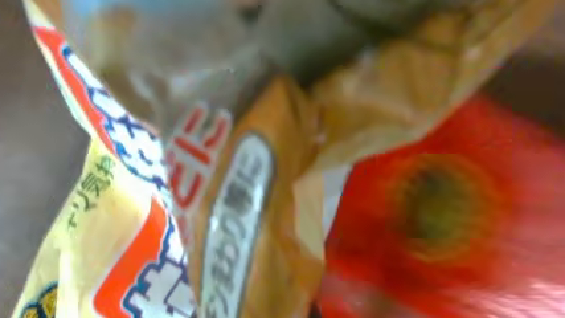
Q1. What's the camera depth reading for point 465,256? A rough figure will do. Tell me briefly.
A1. Roughly 6 in.

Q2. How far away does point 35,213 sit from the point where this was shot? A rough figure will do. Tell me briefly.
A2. 7 in or so.

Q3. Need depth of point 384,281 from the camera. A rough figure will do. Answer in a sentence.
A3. It's 6 in away.

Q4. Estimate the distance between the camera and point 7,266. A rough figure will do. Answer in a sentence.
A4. The depth is 7 in.

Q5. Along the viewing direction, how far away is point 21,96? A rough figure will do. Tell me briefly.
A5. Around 6 in.

